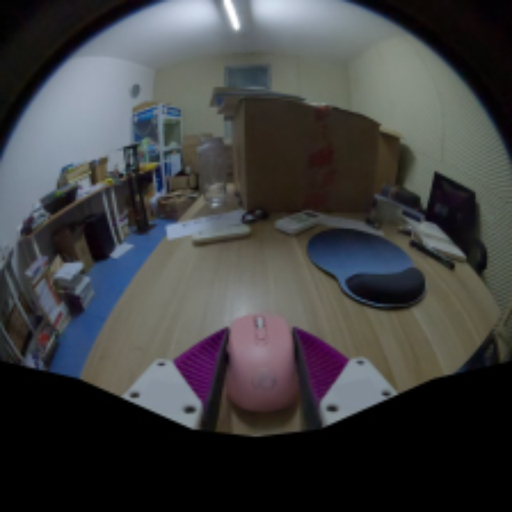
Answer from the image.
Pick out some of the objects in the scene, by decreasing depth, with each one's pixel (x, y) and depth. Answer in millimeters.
large cardboard box: [177, 184]; 2821 mm
large cardboard box: [190, 142]; 2678 mm
large cardboard box: [172, 206]; 2440 mm
large cardboard box: [99, 170]; 1608 mm
clear plastic bottle: [211, 154]; 514 mm
white paper sheet: [325, 220]; 497 mm
large cardboard box: [289, 156]; 458 mm
white paper sheet: [174, 232]; 445 mm
white calculator: [298, 222]; 436 mm
white power strip: [229, 232]; 403 mm
black mouse pad: [369, 268]; 299 mm

